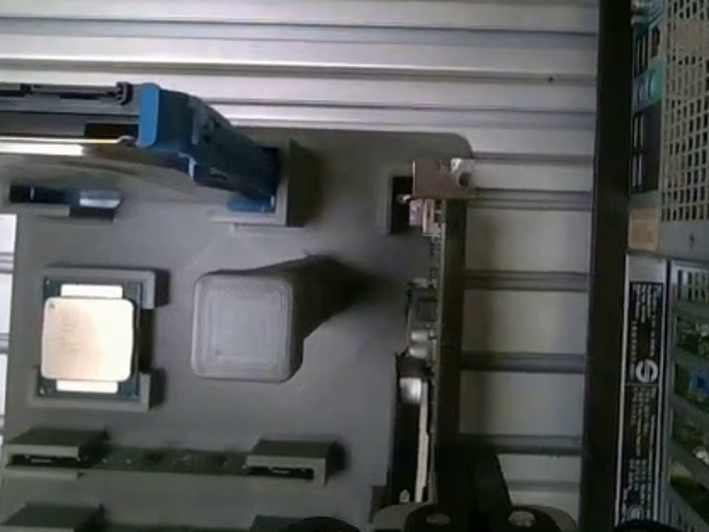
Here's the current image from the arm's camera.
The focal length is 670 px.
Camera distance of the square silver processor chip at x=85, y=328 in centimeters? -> Roughly 30.5 cm from the viewpoint.
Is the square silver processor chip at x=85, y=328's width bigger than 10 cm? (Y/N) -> N
